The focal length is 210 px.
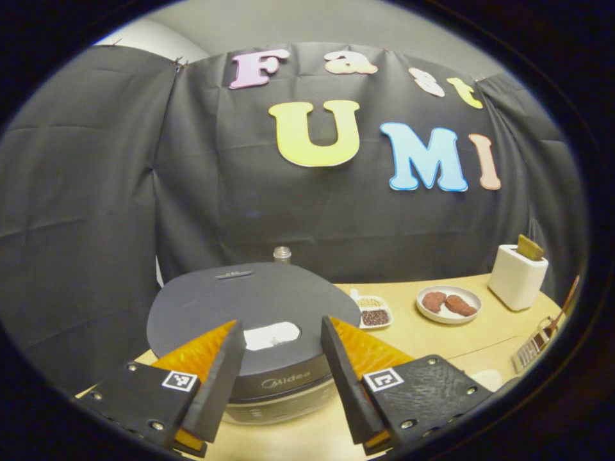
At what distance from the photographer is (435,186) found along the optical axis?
687 mm

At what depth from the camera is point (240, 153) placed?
709 millimetres

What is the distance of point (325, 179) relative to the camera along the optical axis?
71.0 centimetres

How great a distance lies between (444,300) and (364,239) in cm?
37.9

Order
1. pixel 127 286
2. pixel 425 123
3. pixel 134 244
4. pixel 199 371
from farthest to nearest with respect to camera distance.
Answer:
pixel 425 123 > pixel 134 244 > pixel 127 286 > pixel 199 371

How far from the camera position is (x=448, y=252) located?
27.97 inches

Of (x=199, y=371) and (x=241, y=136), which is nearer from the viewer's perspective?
(x=199, y=371)

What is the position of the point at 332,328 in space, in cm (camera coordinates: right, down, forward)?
(2.0, 8.0, 13.3)

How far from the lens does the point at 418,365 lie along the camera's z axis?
6.9 centimetres

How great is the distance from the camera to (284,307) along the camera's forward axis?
195mm

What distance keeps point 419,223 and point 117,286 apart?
118.4 cm

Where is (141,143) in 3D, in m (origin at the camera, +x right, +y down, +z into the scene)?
(-0.713, -0.450, 0.603)

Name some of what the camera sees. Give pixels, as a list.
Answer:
- pale button (272, 335)
- rice cooker (256, 301)

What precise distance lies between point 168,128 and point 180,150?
0.635 ft

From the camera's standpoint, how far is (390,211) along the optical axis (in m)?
0.713

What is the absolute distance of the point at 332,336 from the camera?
0.398 ft

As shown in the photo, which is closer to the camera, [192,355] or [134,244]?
[192,355]

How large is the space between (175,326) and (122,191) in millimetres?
768
